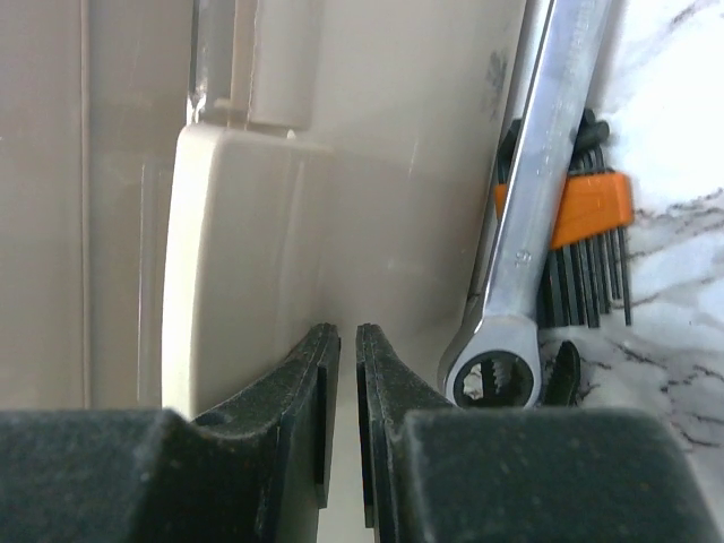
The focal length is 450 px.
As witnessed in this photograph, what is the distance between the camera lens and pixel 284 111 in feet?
0.413

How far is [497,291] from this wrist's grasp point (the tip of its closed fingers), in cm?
5.3

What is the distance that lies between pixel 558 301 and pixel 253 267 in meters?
0.104

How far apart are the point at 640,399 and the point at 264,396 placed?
4.48 inches

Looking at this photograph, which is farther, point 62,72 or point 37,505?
point 62,72

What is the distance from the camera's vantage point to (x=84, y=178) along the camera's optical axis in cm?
14.5

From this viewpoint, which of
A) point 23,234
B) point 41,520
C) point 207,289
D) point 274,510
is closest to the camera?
point 41,520

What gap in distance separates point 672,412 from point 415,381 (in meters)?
0.085

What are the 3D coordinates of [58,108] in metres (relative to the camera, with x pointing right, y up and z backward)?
(-0.098, 0.053, -0.141)

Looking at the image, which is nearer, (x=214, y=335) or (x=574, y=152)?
(x=214, y=335)

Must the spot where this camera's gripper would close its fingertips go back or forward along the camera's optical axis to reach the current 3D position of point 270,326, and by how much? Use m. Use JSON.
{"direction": "back", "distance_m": 0.025}

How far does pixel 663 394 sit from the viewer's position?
0.126 m

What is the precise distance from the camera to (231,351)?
0.365 feet

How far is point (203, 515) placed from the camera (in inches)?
1.71

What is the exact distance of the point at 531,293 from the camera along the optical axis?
0.151m

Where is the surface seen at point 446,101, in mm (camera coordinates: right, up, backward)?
(28, 59, -152)

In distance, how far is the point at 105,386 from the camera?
0.149 metres

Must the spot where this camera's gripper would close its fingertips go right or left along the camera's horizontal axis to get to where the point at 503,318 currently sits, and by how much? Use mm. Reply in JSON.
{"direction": "right", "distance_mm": 53}

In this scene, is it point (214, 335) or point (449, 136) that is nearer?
point (214, 335)

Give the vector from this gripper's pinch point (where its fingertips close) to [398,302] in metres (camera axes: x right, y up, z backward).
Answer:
(0.019, 0.009, -0.019)

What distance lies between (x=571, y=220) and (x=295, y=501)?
0.120m

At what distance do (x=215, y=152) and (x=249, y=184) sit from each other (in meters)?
0.012

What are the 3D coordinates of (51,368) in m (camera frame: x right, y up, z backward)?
(-0.101, -0.030, -0.142)

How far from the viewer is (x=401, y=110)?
0.146 m

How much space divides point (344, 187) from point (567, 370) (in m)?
0.096

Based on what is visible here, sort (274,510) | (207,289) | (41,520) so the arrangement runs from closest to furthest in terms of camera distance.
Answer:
(41,520) < (274,510) < (207,289)

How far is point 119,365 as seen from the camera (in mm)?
149
